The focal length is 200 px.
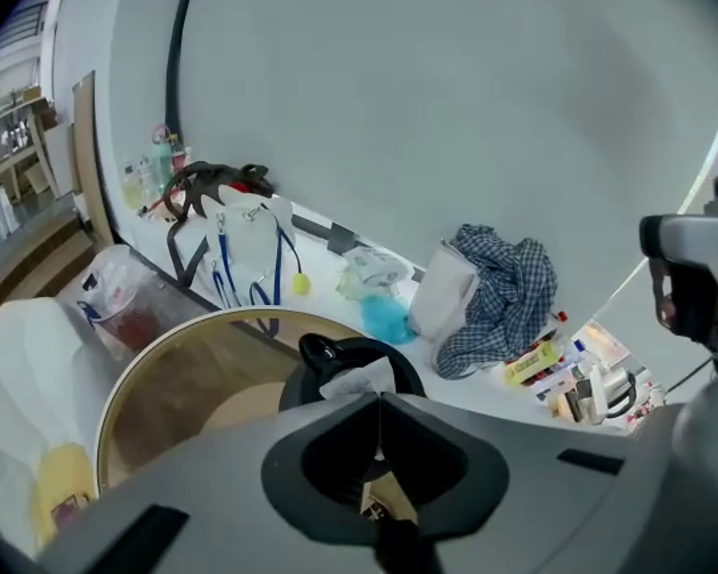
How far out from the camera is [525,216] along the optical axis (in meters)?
0.372

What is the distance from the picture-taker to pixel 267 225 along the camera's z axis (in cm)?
43.3

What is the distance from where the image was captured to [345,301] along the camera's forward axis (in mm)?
551

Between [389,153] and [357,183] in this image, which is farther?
[357,183]

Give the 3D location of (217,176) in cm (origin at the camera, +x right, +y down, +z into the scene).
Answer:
(-46.9, -36.3, 55.2)

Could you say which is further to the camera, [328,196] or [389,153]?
[328,196]

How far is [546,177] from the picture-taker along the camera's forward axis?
303 mm

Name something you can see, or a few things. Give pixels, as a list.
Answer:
- tea bag (356, 378)

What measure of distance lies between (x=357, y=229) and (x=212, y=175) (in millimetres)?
534

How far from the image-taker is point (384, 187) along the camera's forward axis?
477 millimetres

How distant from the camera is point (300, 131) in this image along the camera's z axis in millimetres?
461

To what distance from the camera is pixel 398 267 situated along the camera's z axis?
1.786 feet

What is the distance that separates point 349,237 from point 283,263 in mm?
225

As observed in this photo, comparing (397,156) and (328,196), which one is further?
(328,196)

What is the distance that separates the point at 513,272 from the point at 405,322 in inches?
11.81

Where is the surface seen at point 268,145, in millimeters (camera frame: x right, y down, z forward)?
(-280, -427, 519)

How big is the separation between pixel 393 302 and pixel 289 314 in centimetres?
28.2

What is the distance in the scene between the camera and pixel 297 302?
0.520 metres
